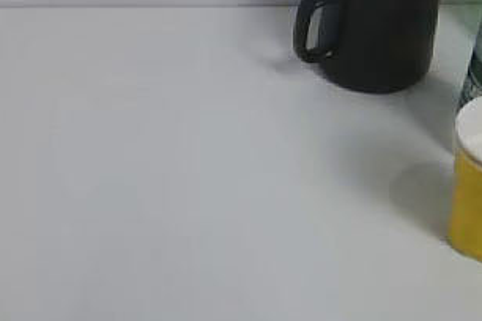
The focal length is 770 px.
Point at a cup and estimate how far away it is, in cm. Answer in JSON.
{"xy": [380, 2], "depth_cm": 55.0}
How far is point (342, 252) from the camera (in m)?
0.478
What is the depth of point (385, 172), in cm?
53.4
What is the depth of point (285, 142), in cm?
55.4
